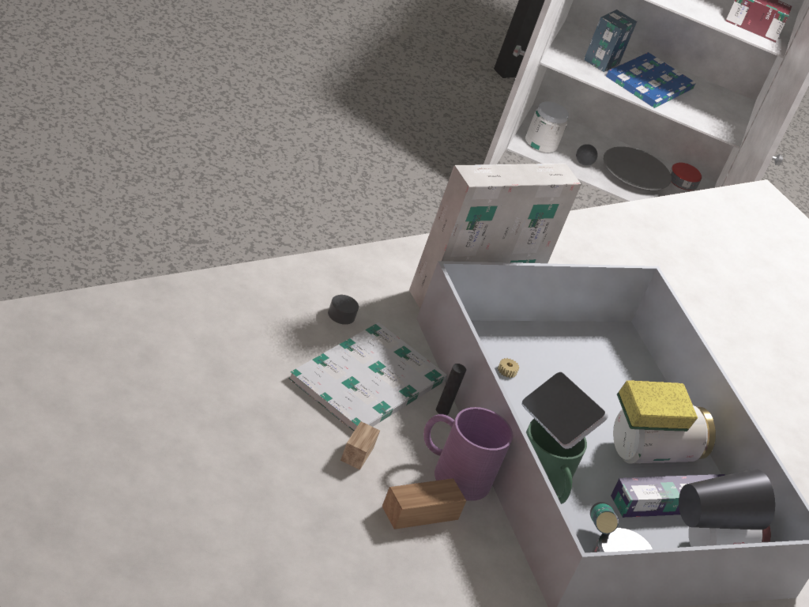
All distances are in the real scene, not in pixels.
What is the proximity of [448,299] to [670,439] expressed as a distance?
0.394 meters

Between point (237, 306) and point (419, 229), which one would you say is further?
point (419, 229)

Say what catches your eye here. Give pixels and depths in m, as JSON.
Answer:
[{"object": "phone", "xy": [564, 409], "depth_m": 2.362}, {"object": "block", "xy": [360, 445], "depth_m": 2.336}]

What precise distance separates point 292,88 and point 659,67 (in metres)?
0.945

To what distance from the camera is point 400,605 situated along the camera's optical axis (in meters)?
2.175

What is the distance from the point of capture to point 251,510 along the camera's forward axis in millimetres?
2231

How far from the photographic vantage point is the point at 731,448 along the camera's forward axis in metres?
2.539

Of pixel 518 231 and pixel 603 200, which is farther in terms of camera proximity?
pixel 603 200

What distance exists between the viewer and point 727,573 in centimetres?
229.8

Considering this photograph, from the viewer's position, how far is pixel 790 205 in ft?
10.699

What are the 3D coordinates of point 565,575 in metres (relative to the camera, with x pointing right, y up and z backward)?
(0.213, -0.360, -2.206)

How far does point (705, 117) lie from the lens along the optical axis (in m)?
4.198

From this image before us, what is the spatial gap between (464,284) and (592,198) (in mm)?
1714

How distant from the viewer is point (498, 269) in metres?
2.624

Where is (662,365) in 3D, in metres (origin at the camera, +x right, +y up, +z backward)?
(0.420, -0.101, -2.716)

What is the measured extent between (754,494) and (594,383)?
40.3 cm

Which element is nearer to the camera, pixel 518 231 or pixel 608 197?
pixel 518 231

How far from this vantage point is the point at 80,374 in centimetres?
234.1
